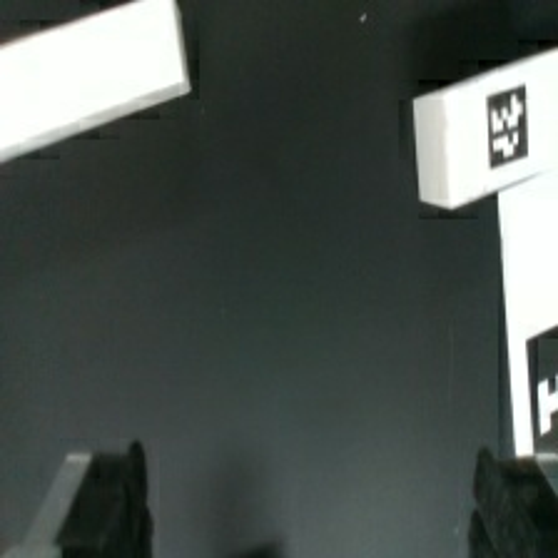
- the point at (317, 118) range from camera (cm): 20
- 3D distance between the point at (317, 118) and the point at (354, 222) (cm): 4
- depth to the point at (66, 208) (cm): 19
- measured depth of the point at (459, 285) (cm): 22
